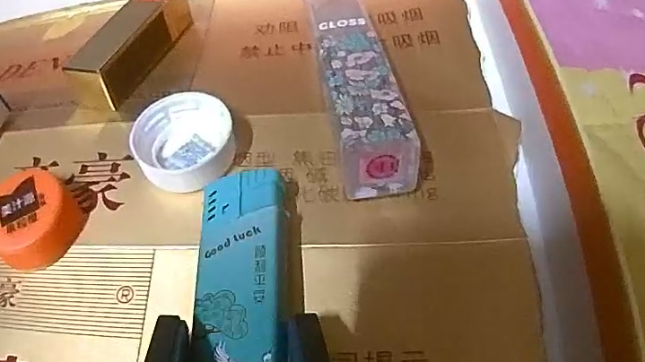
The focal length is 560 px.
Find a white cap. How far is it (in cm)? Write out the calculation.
Pixel: (180, 139)
Opposite edges: (141, 171), (229, 109)
Span in pixels = √((229 − 141)² + (171 − 109)²) = 108 px
Real span ≈ 3.1 cm
Distance from the camera = focal length × real span / span in pixels = 560 × 3.1 / 108 = 16.1 cm
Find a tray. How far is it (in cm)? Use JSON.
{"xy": [513, 24], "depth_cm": 15.5}
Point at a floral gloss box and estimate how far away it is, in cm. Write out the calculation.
Pixel: (364, 105)
Opposite edges: (325, 100), (399, 85)
Span in pixels = √((399 − 325)² + (100 − 85)²) = 76 px
Real span ≈ 2.1 cm
Distance from the camera = focal length × real span / span in pixels = 560 × 2.1 / 76 = 15.5 cm
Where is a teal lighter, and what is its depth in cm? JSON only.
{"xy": [236, 293], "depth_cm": 12.7}
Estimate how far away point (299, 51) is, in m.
0.193
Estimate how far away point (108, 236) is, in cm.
15.9
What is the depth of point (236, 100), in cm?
18.3
